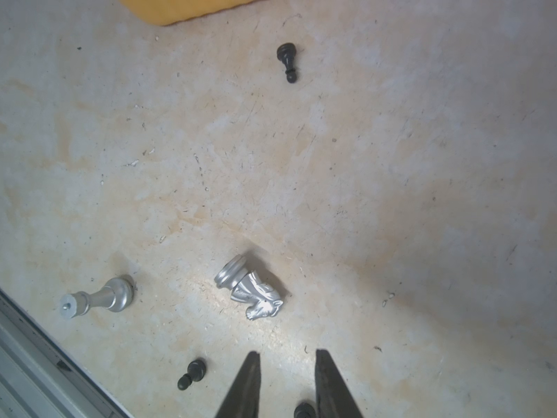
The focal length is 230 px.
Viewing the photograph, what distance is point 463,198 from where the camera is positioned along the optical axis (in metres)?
0.151

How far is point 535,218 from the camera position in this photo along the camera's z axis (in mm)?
138

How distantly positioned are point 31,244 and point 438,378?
0.397m

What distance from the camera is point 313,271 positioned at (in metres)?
0.175

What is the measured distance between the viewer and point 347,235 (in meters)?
0.170

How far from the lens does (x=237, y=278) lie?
0.557 feet

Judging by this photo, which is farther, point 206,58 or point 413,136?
point 206,58

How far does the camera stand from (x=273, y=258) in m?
0.185

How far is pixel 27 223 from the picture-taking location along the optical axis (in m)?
0.268

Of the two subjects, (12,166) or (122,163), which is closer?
(122,163)

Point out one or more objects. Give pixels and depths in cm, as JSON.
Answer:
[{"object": "silver knight", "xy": [249, 291], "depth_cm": 17.1}]

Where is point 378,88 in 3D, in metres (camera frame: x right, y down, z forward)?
(0.074, -0.082, 0.173)

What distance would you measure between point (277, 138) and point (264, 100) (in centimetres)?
3.3

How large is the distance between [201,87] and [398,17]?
166mm

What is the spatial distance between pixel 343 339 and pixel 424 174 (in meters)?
0.123

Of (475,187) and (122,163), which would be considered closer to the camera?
(475,187)

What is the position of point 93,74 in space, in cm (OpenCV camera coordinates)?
(-19.1, -13.0, 25.7)

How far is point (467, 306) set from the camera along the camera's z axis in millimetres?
145
